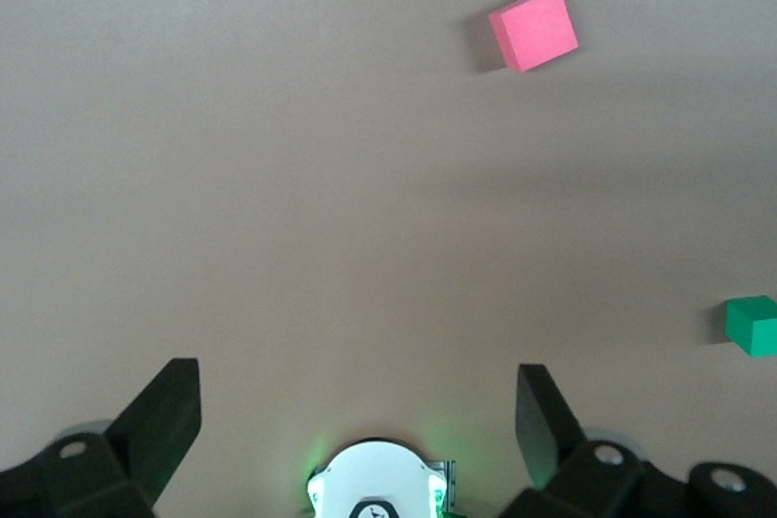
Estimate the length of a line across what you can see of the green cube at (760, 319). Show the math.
Actual size ≈ 7.3 cm
Edges: (760, 295), (760, 355)
Apparent size = 355 − 295 = 60 px
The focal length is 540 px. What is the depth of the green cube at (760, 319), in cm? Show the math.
Depth = focal length × actual size / apparent size = 540 × 7.3 / 60 = 65.7 cm
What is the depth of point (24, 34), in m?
0.559
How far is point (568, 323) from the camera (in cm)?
67.2
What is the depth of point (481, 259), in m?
0.644
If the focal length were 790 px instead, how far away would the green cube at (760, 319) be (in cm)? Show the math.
Depth = focal length × actual size / apparent size = 790 × 7.3 / 60 = 96.1 cm
